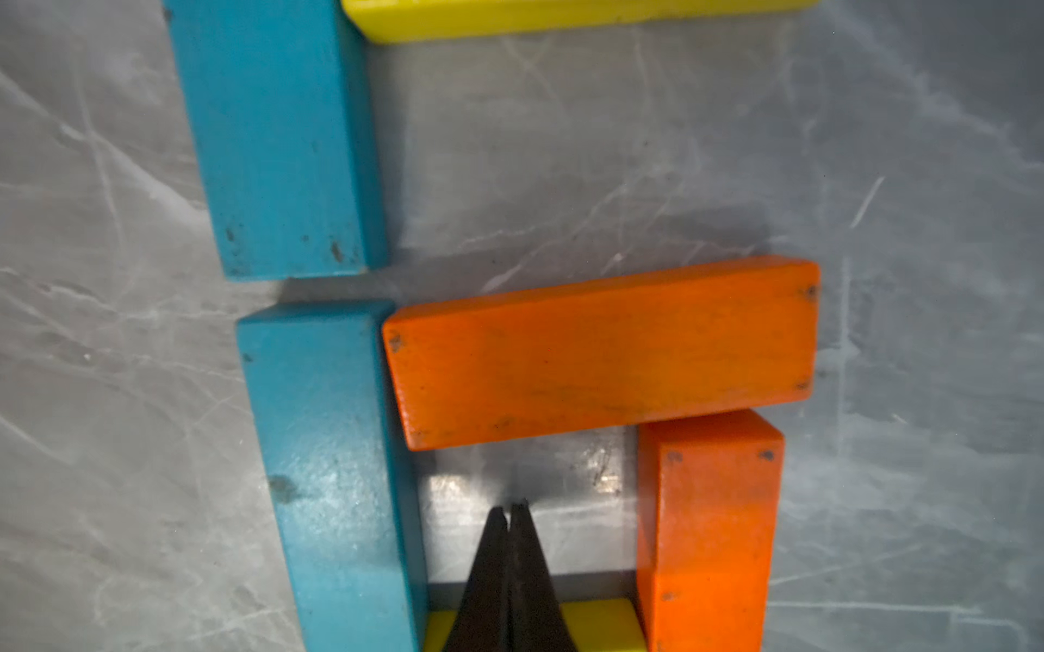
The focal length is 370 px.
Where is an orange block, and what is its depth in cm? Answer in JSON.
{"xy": [690, 340], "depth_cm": 7.8}
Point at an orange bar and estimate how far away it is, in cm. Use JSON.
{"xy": [708, 460], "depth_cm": 8.4}
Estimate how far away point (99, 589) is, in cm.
11.2
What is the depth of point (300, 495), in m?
0.09
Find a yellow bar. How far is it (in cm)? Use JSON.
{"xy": [393, 21], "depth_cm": 6.7}
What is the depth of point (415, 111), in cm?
8.0
